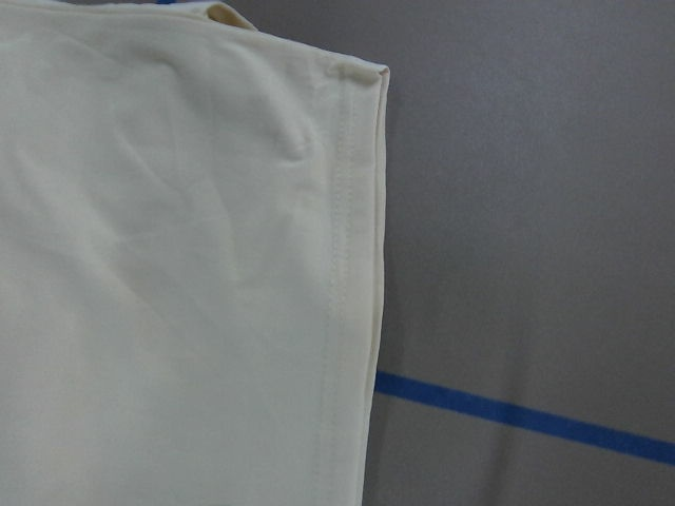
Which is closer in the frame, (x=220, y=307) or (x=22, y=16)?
(x=220, y=307)

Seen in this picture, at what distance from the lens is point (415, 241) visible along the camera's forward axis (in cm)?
24.2

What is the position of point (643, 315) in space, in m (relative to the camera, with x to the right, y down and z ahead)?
(0.149, 0.031, 0.237)

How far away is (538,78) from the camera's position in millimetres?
253

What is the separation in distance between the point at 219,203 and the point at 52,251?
0.084 m

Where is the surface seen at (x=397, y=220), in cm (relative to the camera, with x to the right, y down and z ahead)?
(2.9, -1.5, 24.3)

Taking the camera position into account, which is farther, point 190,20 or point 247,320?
point 190,20

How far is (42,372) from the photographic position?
232 mm

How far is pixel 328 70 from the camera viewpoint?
0.812 feet

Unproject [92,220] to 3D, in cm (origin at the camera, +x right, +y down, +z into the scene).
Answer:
(-12.1, -1.5, 24.0)

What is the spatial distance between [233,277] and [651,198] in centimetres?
21.1

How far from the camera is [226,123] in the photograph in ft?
0.801

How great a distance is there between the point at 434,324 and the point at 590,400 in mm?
82

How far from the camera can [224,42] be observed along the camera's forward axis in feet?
0.810

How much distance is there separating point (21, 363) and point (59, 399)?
0.025 meters

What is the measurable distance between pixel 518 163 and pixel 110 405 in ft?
0.763

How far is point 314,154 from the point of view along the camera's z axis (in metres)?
0.241

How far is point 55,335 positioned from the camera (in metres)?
0.234

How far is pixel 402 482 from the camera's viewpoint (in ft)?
0.751

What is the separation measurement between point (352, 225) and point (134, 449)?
148 mm
